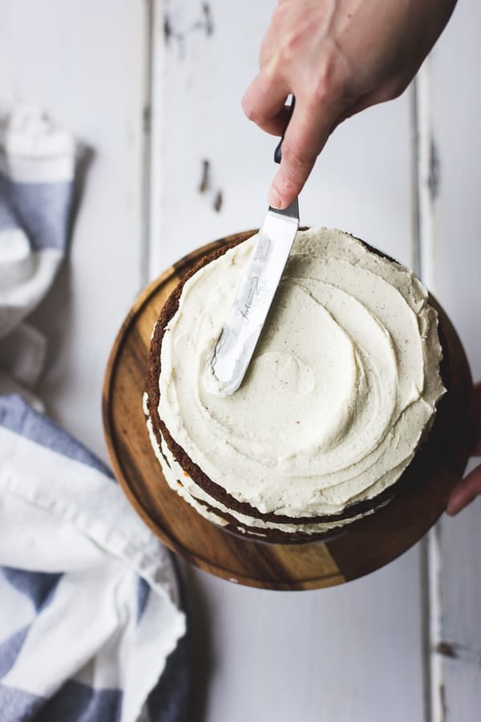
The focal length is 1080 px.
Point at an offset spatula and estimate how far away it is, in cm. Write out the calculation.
Location: (255, 293)
Endpoints: (224, 394), (293, 100)
Size in pixels = √((293 - 224)² + (394 - 100)²) = 302 px
Real size ≈ 19.6 cm
Distance = focal length × real size / size in pixels = 1080 × 19.6 / 302 = 70.1 cm
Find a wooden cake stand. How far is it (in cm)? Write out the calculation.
Location: (263, 555)
Endpoints: (106, 423), (436, 517)
Size in pixels = √((436 - 106)² + (517 - 423)²) = 343 px
Real size ≈ 25.7 cm
Distance = focal length × real size / size in pixels = 1080 × 25.7 / 343 = 80.9 cm
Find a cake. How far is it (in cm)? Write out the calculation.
Location: (296, 391)
Endpoints: (190, 504), (409, 271)
Size in pixels = √((409 - 190)² + (504 - 271)²) = 320 px
Real size ≈ 21.1 cm
Distance = focal length × real size / size in pixels = 1080 × 21.1 / 320 = 71.2 cm
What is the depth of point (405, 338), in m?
0.72
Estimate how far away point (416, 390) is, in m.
0.71
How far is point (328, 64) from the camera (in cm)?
62.8
